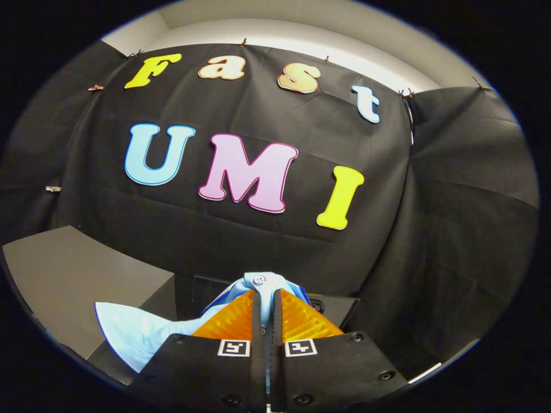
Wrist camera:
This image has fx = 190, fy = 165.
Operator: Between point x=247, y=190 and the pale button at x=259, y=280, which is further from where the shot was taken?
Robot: point x=247, y=190
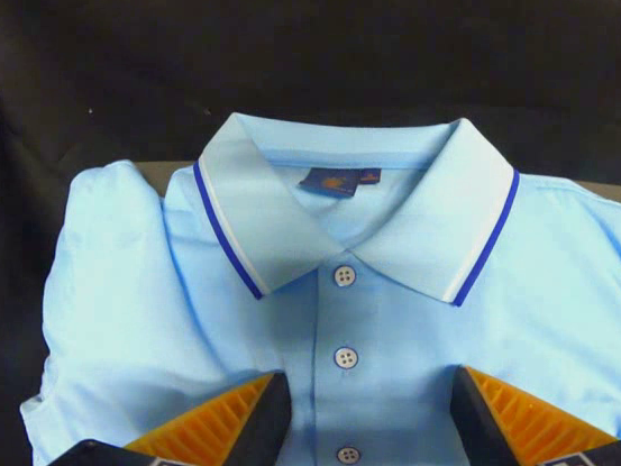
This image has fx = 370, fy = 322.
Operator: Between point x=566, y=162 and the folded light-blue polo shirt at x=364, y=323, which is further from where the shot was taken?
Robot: point x=566, y=162
